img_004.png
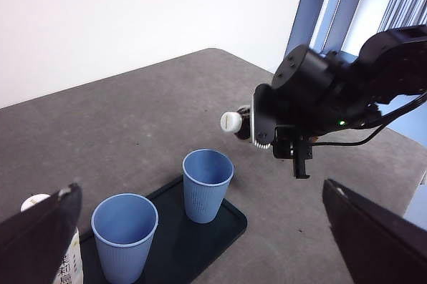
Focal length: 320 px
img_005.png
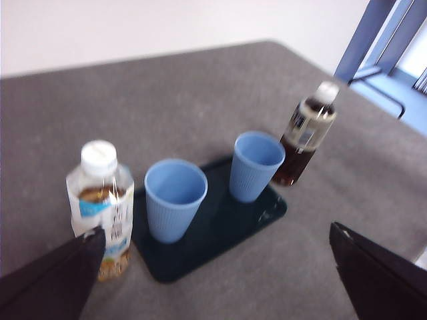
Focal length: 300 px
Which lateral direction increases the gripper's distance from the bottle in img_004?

Right.

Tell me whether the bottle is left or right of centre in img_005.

Right.

